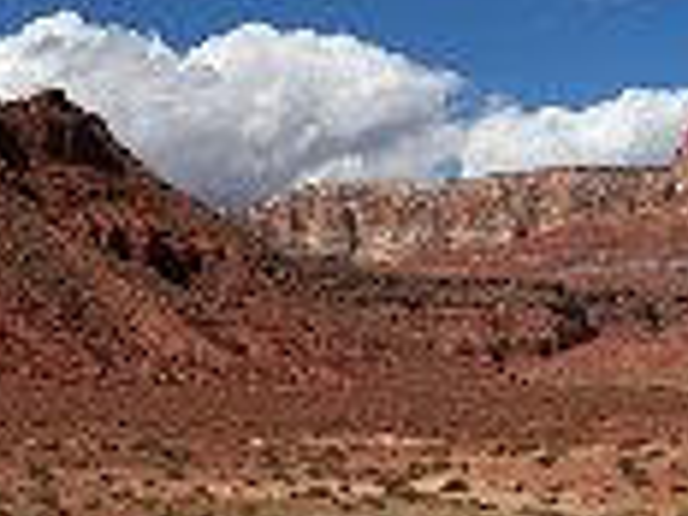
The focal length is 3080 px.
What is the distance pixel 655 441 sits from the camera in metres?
51.4

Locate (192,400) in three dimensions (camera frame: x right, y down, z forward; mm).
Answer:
(-3266, 3244, 72876)

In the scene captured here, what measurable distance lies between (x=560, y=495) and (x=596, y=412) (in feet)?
97.5

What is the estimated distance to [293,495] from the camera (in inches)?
1438

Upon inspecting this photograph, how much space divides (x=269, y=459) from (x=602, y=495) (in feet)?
32.3

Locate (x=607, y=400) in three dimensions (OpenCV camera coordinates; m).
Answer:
(6.38, 3.49, 75.61)

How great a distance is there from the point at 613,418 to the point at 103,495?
27527mm

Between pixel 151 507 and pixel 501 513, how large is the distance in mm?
4079

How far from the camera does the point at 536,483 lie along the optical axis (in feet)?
131

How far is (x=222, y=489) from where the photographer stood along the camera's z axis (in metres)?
38.9

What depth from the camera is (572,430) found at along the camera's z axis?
56.8 meters

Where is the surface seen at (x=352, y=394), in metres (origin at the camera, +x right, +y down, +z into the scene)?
(0.32, 3.40, 78.60)

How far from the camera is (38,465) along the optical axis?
43530mm

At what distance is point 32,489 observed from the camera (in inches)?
1472

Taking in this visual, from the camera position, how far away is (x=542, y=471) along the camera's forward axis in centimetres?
4303

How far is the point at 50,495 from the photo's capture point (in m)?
36.0

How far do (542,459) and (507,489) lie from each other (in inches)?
286
